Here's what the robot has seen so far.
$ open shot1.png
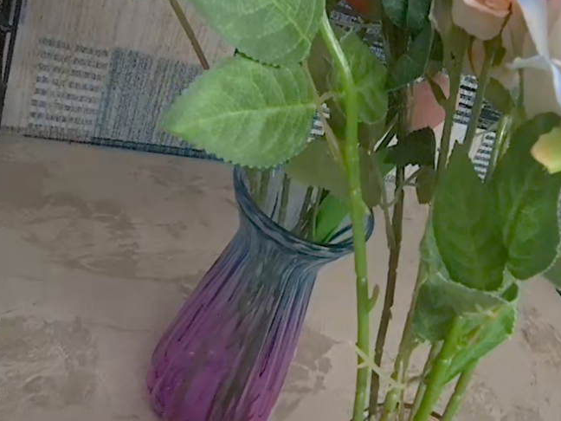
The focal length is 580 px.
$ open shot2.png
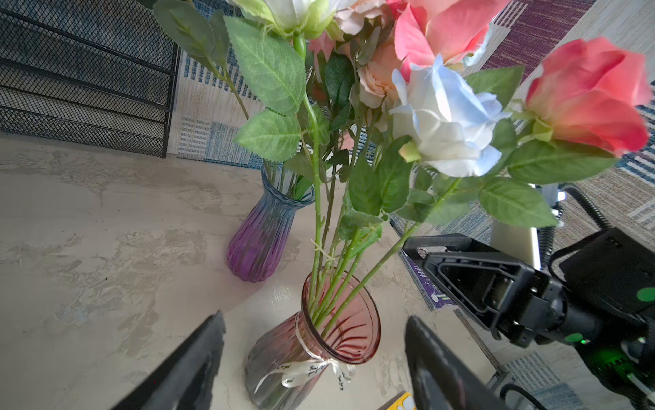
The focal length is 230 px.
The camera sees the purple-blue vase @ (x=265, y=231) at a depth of 39 cm.
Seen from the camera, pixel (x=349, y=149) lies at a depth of 23 cm.
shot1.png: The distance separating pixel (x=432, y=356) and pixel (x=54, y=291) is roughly 39 cm.
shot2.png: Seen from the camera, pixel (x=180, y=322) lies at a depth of 36 cm.
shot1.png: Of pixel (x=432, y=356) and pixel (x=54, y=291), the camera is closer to pixel (x=432, y=356).
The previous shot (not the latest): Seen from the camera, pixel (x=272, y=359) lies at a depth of 44 cm.
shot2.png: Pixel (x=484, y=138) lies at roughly 13 cm from the camera.
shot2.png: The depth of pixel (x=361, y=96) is 20 cm.
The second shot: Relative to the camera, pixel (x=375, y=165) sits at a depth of 20 cm.
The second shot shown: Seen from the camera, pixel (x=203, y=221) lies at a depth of 51 cm.
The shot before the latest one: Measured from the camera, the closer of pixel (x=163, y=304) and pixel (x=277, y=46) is pixel (x=277, y=46).
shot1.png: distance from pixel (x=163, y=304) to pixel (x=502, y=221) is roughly 44 cm
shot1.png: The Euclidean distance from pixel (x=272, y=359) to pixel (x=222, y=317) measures 5 cm.
